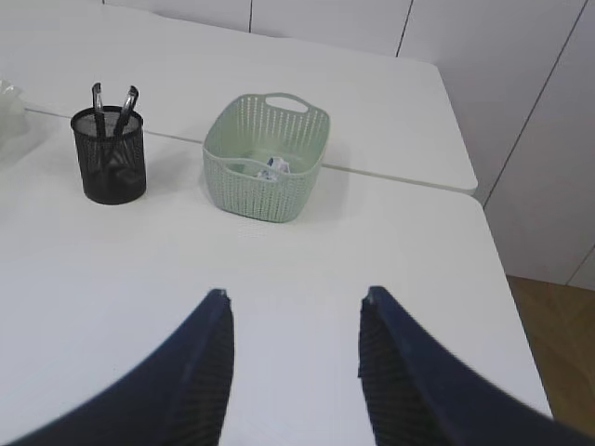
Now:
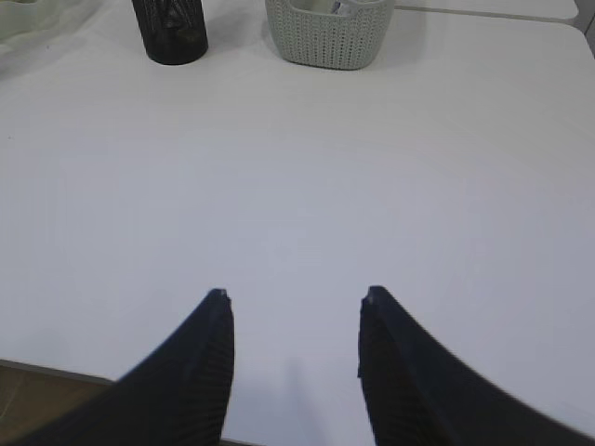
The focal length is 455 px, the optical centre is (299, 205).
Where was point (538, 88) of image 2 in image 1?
[439, 255]
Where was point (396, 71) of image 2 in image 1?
[318, 227]
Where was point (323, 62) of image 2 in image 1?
[253, 214]
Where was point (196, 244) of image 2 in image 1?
hidden
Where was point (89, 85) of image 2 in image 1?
[19, 219]
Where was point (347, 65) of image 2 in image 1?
[274, 218]
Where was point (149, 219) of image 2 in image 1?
[51, 375]
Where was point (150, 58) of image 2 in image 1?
[86, 195]
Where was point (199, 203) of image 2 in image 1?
[107, 357]
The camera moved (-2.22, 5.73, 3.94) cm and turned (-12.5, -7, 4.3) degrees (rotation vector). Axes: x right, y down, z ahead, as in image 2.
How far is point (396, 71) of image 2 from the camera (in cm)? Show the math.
Match in image 1: (318, 227)
Lens distortion: small
Corrected for the turn = (318, 227) rotated by (12.5, 7, -4.3) degrees = (373, 123)
Shift in y = 123 - 71 = 52 px
Pixels from centre = 123 - 205 = -82 px
Depth = (focal length * move down - pixels from centre * move ahead) / shift = (455 * 5.73 - (-82) * 3.94) / 52 = (2607.15 - (-323.08)) / 52 = 2930.23 / 52 = 56.4 cm
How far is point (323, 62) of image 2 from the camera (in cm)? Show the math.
Match in image 1: (253, 214)
Lens distortion: small
Corrected for the turn = (253, 214) rotated by (12.5, 7, -4.3) degrees = (306, 115)
Shift in y = 115 - 62 = 53 px
Pixels from centre = 115 - 205 = -90 px
Depth = (focal length * move down - pixels from centre * move ahead) / shift = (455 * 5.73 - (-90) * 3.94) / 53 = (2607.15 - (-354.6)) / 53 = 2961.75 / 53 = 55.9 cm
